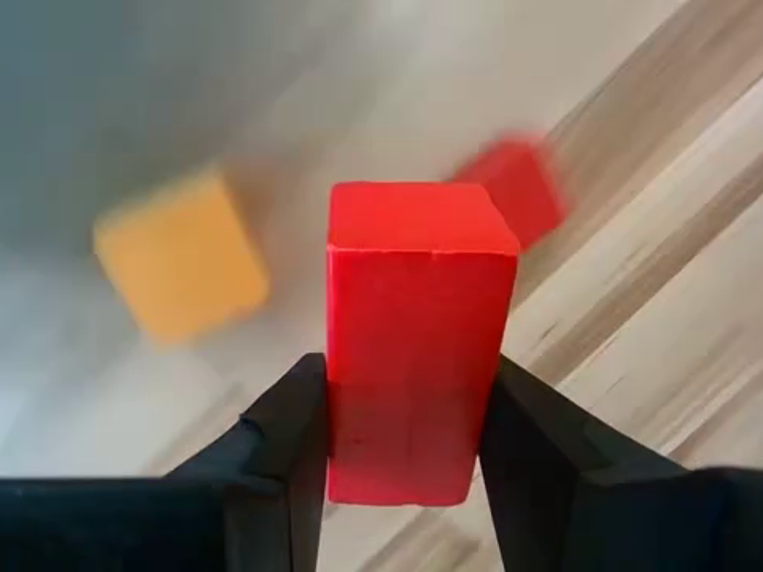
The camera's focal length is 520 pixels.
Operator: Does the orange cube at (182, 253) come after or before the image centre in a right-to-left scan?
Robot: after
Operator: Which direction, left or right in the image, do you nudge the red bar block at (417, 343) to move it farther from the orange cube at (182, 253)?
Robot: right
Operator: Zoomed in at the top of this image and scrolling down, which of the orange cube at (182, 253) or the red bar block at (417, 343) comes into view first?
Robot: the orange cube
